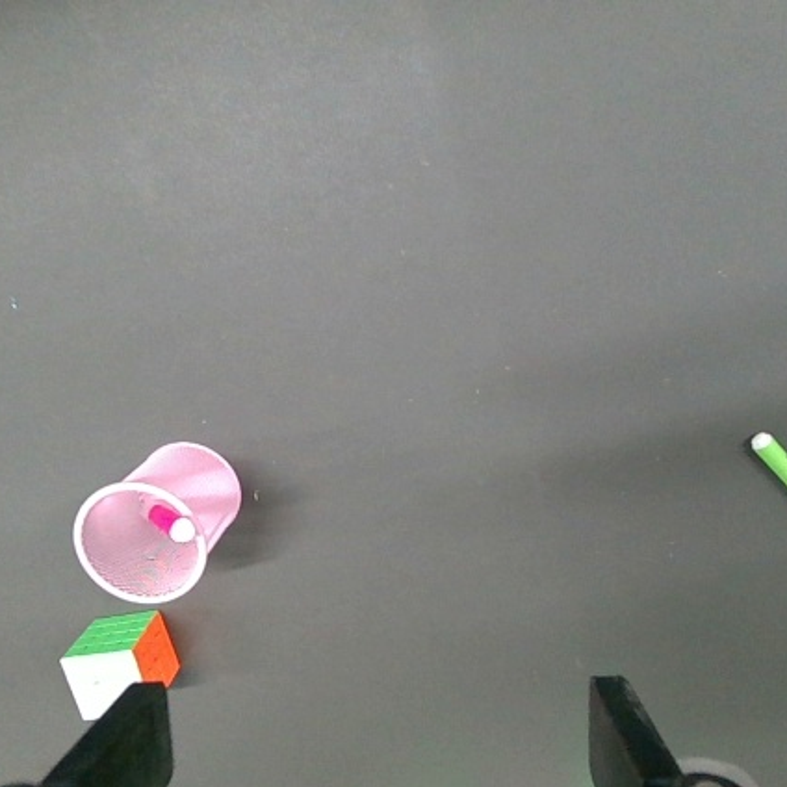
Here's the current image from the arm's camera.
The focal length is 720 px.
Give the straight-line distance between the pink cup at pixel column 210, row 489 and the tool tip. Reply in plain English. It measures 15.5 in.
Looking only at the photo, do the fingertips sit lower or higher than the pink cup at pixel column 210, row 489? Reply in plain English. The fingertips are lower in the photo.
